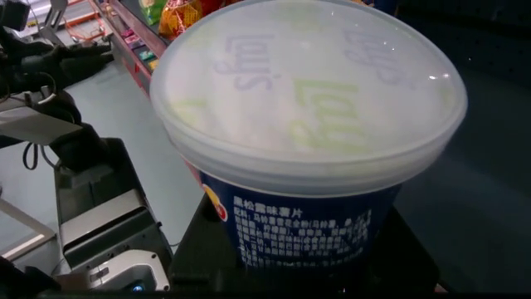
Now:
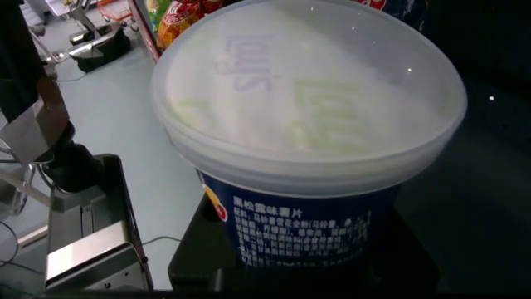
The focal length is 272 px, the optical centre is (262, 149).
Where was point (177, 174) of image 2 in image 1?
[161, 182]
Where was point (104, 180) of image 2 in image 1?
[110, 158]
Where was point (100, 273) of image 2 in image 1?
[117, 237]
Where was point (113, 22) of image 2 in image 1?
[83, 42]
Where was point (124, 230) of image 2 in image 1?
[137, 196]
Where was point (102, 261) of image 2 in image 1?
[118, 225]
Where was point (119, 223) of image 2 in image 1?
[132, 191]
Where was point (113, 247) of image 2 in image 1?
[128, 212]
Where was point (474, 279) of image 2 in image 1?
[459, 158]
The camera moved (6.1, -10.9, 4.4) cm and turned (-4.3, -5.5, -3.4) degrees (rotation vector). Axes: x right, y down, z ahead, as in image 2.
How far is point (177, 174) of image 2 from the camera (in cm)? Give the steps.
Match in image 1: (161, 182)
Lens distortion: small
With the camera's turn undone = (161, 182) rotated by (4.3, 5.5, 3.4) degrees = (189, 156)
Shift in y = 156 - 174 = -18 px
Pixels from centre = 156 - 149 = 7 px
Depth = (focal length × move down - pixels from centre × move ahead) / shift = (272 × (-10.9) - 7 × 4.4) / (-18) = (-2964.8 - 30.8) / (-18) = -2995.6 / (-18) = 166.4 cm
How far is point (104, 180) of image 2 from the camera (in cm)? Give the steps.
Match in image 1: (110, 158)
Lens distortion: small
With the camera's turn undone = (110, 158) rotated by (4.3, 5.5, 3.4) degrees = (143, 130)
Shift in y = 130 - 180 = -50 px
Pixels from centre = 130 - 149 = -19 px
Depth = (focal length × move down - pixels from centre × move ahead) / shift = (272 × (-10.9) - (-19) × 4.4) / (-50) = (-2964.8 - (-83.6)) / (-50) = -2881.2 / (-50) = 57.6 cm
